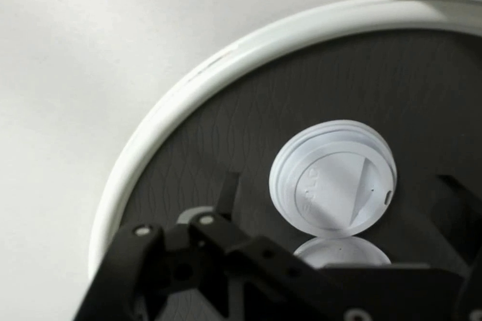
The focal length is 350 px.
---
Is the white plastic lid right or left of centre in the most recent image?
right
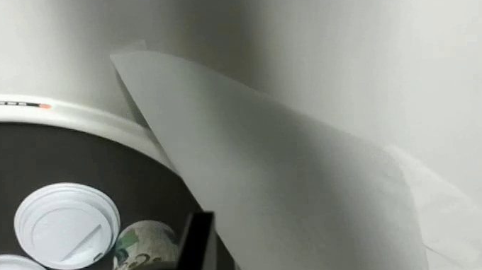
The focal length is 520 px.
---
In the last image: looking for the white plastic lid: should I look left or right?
left
